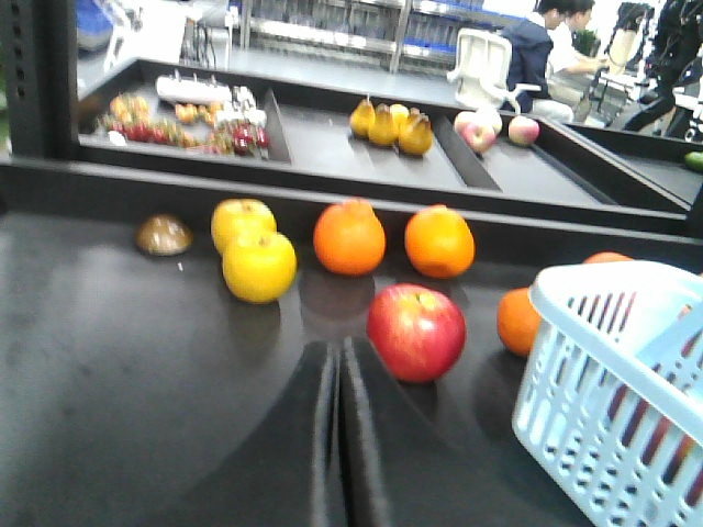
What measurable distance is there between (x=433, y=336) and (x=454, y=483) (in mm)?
500

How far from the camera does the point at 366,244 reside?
2.417 feet

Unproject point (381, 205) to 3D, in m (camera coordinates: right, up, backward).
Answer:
(0.070, 0.057, -0.823)

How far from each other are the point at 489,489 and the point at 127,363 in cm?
53.1

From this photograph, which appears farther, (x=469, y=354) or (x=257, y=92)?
(x=257, y=92)

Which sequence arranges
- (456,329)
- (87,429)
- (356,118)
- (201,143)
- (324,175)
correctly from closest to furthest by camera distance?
(87,429) → (456,329) → (324,175) → (201,143) → (356,118)

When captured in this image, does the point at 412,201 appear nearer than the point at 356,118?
Yes

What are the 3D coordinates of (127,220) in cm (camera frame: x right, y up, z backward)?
(-29.1, 3.3, -77.0)

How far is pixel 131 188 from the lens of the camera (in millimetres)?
749

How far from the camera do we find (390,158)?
135.4 centimetres

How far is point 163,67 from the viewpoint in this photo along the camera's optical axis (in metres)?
1.497

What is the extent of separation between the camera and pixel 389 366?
22.47 inches

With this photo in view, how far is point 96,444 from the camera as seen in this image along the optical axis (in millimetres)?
449

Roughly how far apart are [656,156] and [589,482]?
1854 mm

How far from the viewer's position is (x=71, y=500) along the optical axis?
0.401 meters

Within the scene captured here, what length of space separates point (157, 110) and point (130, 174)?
659 mm

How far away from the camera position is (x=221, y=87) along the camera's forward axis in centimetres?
142.0

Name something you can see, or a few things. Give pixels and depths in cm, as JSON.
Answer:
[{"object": "loose red apple", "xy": [416, 333], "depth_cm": 55.4}, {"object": "basket", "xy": [582, 407], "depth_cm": 44.7}]
